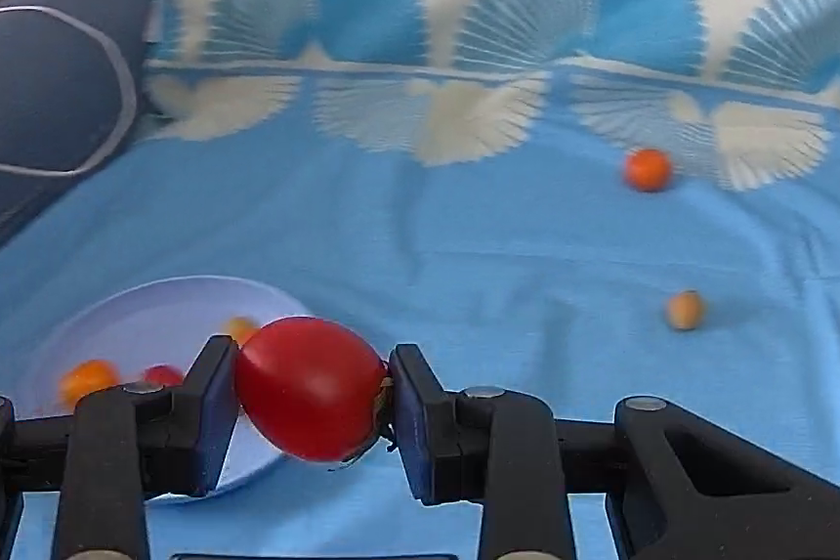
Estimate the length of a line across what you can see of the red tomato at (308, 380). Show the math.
Physical size ~ 2.5 cm
Endpoints: (295, 456), (319, 320)
Size in pixels = sqrt((319 - 295)**2 + (456 - 320)**2) = 138 px
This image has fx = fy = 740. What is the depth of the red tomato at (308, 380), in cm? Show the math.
Depth = focal length * physical size / size in pixels = 740 * 2.5 / 138 = 13.4 cm
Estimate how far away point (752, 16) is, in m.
0.606
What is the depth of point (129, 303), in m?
0.520
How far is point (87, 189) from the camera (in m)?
0.688
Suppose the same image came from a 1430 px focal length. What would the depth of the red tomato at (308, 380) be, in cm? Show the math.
Depth = focal length * physical size / size in pixels = 1430 * 2.5 / 138 = 25.9 cm
